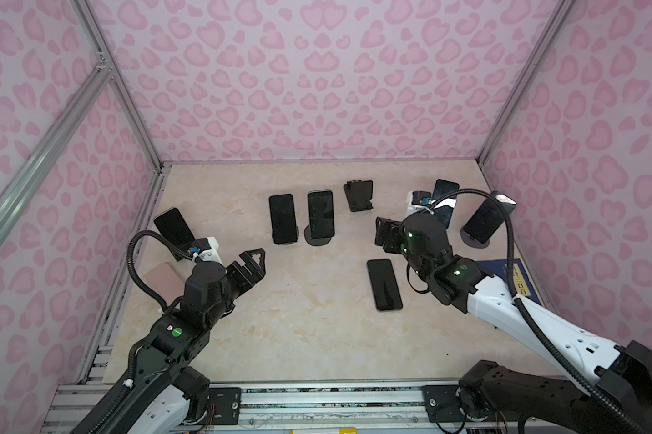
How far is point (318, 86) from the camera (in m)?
1.043
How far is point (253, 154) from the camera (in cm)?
124.4
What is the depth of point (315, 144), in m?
1.212
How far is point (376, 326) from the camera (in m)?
0.861
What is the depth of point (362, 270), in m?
0.963
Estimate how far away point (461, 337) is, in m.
0.849
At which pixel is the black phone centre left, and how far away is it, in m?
(283, 219), 0.968 m
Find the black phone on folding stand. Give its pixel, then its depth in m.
(381, 280), 0.936 m
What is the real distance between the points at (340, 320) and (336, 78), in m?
0.685
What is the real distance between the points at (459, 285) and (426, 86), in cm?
68.4
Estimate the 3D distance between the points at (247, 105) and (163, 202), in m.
0.422
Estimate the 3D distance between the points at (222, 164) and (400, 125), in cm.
64.0
